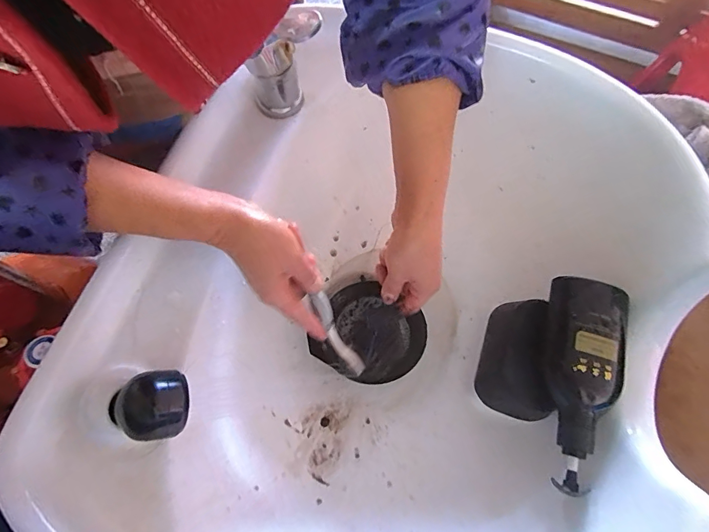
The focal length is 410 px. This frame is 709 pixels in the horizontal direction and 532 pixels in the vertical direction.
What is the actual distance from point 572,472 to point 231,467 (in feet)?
1.045

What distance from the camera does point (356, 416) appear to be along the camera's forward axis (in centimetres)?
48.7

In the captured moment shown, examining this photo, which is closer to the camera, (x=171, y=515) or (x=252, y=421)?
(x=171, y=515)

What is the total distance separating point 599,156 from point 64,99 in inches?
18.73

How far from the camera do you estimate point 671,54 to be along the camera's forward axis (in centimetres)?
117.3

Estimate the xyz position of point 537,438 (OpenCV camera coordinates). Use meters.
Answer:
(0.189, 0.178, 0.420)

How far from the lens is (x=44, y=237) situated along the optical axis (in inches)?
10.90

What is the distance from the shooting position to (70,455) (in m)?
0.317

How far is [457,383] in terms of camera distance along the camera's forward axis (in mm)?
495

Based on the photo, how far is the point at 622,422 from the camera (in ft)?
1.266

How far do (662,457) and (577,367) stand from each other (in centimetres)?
9.9

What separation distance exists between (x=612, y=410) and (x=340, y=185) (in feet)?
1.299

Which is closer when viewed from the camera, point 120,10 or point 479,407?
point 120,10

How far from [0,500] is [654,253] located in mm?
586

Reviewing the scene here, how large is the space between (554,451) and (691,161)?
30.7 centimetres

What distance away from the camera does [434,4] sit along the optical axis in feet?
0.941

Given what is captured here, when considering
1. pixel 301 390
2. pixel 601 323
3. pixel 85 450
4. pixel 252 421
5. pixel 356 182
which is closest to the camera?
pixel 85 450

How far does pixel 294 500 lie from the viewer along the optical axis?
0.414 meters

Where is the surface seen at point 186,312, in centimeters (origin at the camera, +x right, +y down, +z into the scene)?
(-15.2, 4.2, 36.9)

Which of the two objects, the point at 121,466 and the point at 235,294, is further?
the point at 235,294

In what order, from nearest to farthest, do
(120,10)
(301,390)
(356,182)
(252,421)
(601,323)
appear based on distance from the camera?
(120,10), (601,323), (252,421), (301,390), (356,182)

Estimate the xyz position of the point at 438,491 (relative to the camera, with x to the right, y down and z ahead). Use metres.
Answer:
(0.090, 0.241, 0.436)

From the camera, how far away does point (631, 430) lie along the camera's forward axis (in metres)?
0.382
